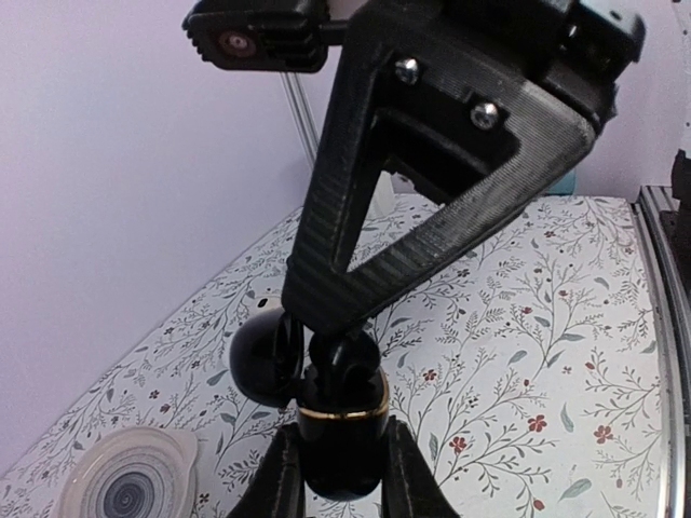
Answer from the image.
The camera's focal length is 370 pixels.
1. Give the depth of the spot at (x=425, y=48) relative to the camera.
71 mm.
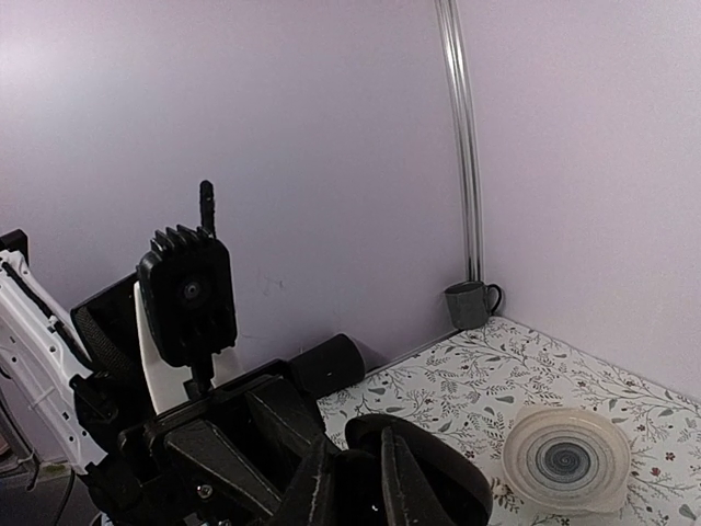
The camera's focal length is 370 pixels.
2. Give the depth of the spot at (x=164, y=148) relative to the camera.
509 mm.
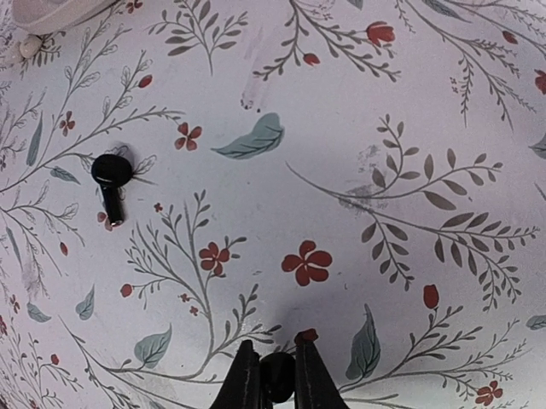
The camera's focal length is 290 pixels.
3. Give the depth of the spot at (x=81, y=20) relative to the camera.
124 mm.
